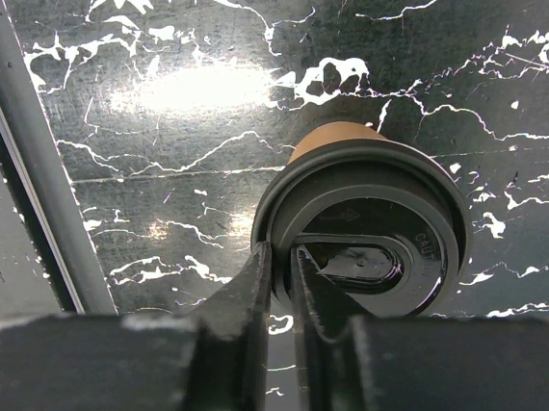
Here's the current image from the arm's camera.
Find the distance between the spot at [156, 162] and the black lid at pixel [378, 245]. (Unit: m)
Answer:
0.166m
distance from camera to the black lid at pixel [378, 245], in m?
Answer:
0.140m
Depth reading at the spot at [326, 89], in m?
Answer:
0.222m
